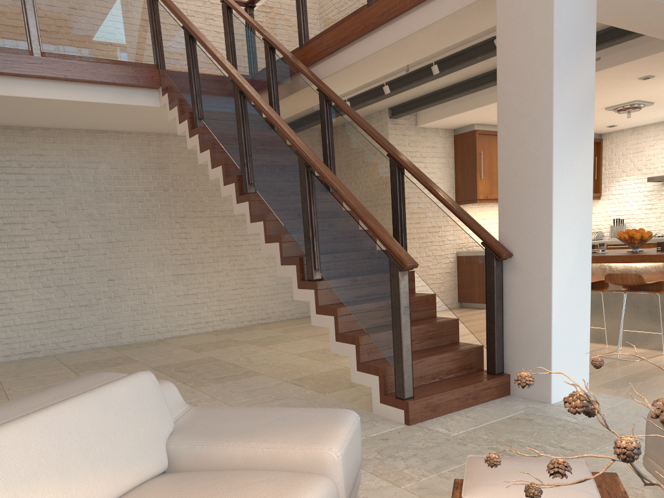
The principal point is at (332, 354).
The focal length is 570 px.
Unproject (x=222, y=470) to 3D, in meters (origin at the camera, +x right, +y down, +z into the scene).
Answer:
(-0.41, 0.43, 2.11)

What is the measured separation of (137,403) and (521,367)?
289 cm

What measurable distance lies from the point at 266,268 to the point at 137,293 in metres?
2.08

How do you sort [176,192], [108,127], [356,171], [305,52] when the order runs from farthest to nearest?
[176,192] → [108,127] → [305,52] → [356,171]

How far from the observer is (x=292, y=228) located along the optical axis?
459 cm

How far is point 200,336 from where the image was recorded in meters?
8.25

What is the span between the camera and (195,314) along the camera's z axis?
8486mm

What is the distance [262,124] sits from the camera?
4705 mm

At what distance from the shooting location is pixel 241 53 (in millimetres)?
6627

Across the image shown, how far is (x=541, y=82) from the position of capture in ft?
11.8

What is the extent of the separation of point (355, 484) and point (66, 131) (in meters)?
6.90

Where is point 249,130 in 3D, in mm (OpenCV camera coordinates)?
(-712, -1943, 4910)

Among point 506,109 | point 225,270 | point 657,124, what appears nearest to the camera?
point 506,109

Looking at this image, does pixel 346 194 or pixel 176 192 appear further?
pixel 176 192

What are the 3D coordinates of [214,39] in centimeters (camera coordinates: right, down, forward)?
(-169, -453, 814)

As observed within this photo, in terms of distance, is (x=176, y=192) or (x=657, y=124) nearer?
(x=176, y=192)

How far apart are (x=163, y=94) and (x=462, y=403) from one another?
4926mm

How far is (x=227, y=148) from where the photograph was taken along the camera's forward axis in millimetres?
5321

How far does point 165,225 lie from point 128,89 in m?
2.11

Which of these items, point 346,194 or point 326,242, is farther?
point 326,242

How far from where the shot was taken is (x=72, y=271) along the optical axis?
294 inches

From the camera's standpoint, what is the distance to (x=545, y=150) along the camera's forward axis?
3652 millimetres

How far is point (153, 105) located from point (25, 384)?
3401 mm
